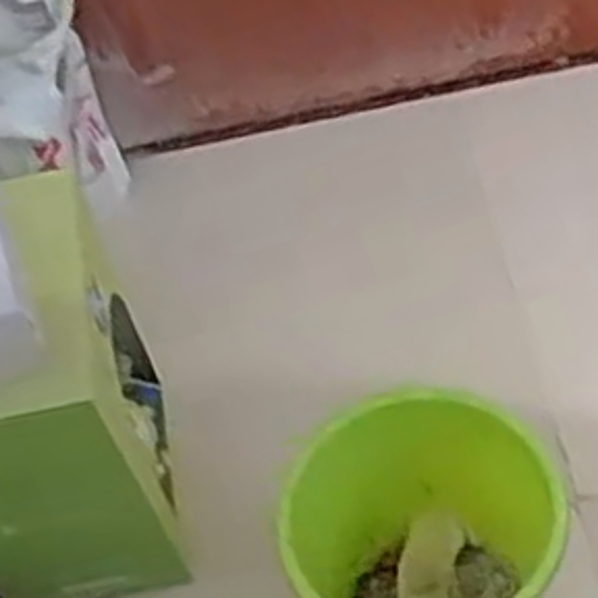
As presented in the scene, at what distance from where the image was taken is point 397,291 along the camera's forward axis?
155.6 centimetres

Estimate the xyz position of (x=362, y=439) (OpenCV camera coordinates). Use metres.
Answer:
(0.056, 0.125, 1.111)

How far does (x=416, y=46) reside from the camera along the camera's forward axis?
63.20 inches

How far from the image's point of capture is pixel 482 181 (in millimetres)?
1610

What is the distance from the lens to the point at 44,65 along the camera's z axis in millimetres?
1305

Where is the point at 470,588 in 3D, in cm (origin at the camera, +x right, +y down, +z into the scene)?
(17.0, 28.7, 121.5)

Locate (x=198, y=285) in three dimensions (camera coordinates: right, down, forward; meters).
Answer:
(-0.118, -0.014, 1.507)

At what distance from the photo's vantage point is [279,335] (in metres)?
1.512

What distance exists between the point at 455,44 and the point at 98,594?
812 millimetres

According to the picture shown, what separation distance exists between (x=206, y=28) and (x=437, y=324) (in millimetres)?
439

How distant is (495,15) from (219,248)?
44.6cm

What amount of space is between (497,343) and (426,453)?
13.81 inches

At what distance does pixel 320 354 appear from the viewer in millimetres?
1511

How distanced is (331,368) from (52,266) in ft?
1.389

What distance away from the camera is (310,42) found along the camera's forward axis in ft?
5.163

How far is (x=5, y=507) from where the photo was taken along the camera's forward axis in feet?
3.800

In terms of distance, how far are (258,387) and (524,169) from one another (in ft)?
1.481

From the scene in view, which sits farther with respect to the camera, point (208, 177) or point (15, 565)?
point (208, 177)

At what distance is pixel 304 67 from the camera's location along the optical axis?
1.601m

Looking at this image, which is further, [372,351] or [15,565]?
[372,351]
